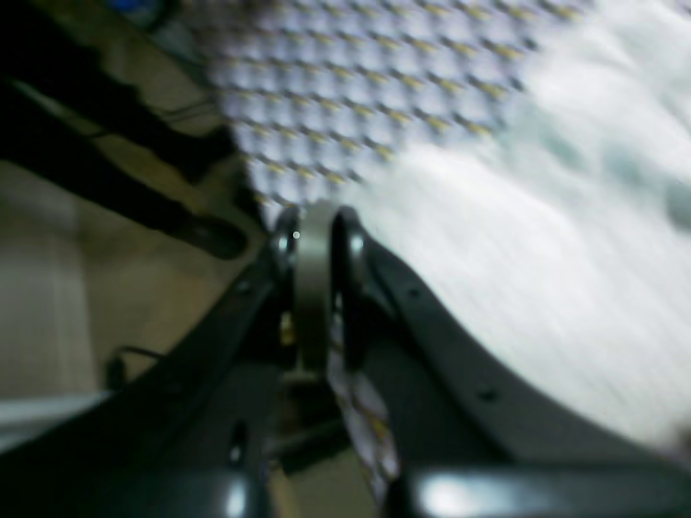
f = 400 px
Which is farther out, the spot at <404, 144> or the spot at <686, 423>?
The spot at <404, 144>
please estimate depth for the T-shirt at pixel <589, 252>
Roughly 8 inches
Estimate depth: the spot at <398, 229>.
Roughly 9 inches
